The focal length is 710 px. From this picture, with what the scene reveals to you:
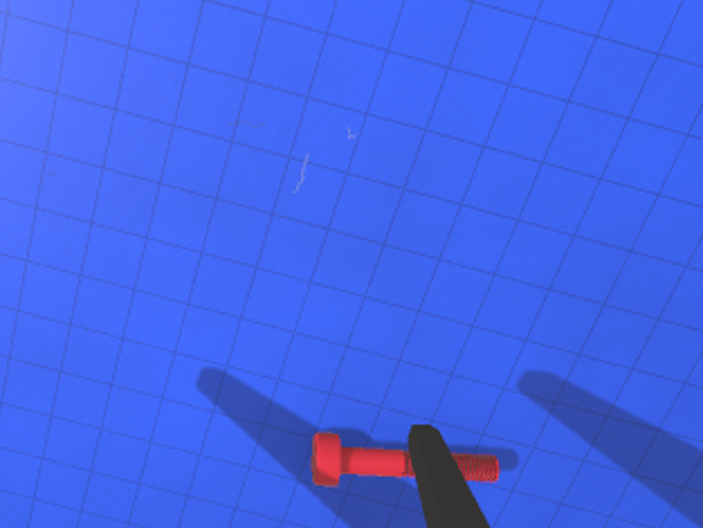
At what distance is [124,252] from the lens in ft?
0.465

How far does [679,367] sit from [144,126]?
122 millimetres

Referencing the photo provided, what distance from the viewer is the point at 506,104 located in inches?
5.65

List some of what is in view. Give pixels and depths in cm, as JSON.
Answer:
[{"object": "bolt", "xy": [385, 461], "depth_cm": 15.5}]

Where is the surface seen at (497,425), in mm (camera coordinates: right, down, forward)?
(31, 36, 164)

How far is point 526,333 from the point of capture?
6.24 inches

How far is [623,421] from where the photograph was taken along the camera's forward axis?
0.168m

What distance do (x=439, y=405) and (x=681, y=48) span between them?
0.082 meters

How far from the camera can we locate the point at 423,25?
0.449 feet

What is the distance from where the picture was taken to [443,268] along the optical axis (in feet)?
0.498

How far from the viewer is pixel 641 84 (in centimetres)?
14.6

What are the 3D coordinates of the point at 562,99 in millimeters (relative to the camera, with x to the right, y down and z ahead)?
(38, -30, 145)

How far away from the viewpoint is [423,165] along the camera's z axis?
0.475 feet
